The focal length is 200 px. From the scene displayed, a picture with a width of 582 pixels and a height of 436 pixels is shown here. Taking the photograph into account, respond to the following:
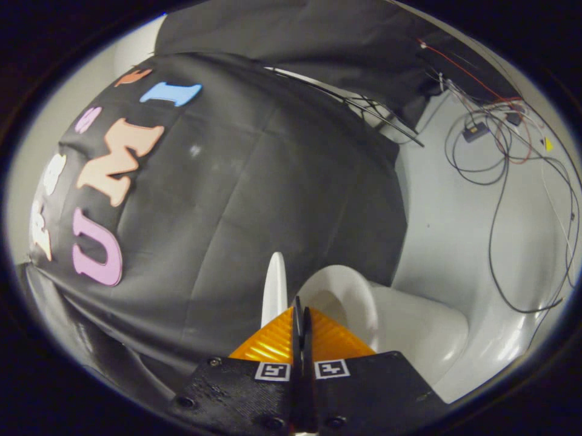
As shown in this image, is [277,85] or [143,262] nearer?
[143,262]

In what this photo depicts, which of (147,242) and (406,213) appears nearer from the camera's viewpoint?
(147,242)

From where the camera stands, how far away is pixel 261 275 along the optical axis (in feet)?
1.676

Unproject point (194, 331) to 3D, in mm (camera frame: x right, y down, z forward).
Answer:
(-326, 422, 475)

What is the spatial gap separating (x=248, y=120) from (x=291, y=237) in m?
0.442

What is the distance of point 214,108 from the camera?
54.2 centimetres

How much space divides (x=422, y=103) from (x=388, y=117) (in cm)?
23.6

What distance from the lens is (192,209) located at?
508mm

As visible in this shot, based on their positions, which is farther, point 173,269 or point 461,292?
point 173,269

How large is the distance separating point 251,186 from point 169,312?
545 millimetres

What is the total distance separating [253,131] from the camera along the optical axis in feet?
1.774

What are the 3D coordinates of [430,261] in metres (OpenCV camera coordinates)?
(0.384, 0.139, 0.425)

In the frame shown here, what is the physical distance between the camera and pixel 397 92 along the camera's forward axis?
0.603m

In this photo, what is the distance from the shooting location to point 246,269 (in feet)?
1.666

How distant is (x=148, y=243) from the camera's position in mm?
490

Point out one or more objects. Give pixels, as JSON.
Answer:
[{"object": "toilet lid", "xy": [275, 287]}, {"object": "small dark box", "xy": [474, 131]}]

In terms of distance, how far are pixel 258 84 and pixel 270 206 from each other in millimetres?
549

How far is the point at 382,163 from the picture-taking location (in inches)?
24.62
